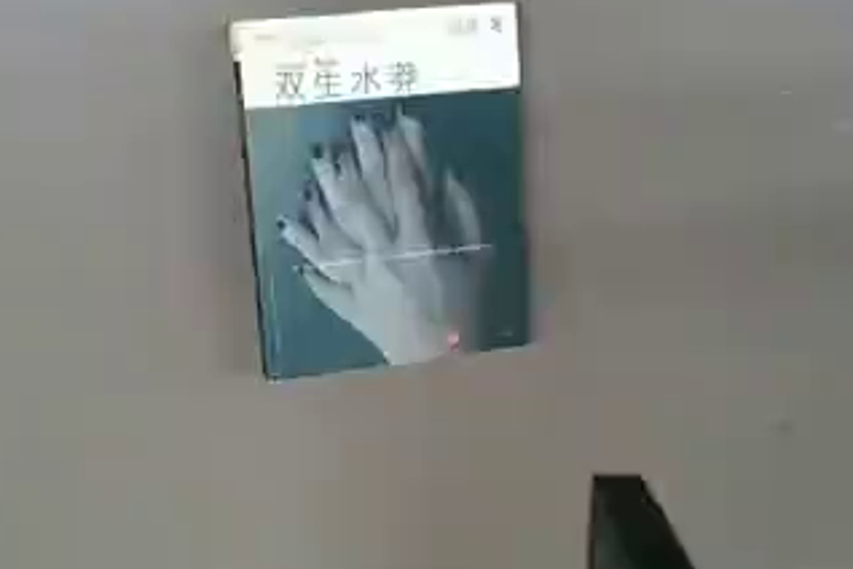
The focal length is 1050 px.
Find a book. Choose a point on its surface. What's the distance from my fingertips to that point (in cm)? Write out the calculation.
Where the fingertips would meet: pixel (290, 489), depth: about 15.6 cm
Book: pixel (379, 116), depth: about 60.8 cm
Forward = object depth - fingertip depth = 60.8 - 15.6 = 45.2 cm
Right of the fingertips: about 2.8 cm
Down from the fingertips: about -7.1 cm
Distance = sqrt(forward^2 + right^2 + down^2) = sqrt(45.2^2 + 2.8^2 + (-7.1)^2) = 45.8 cm
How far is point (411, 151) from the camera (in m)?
0.61
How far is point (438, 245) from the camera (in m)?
0.62
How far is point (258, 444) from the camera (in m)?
0.67
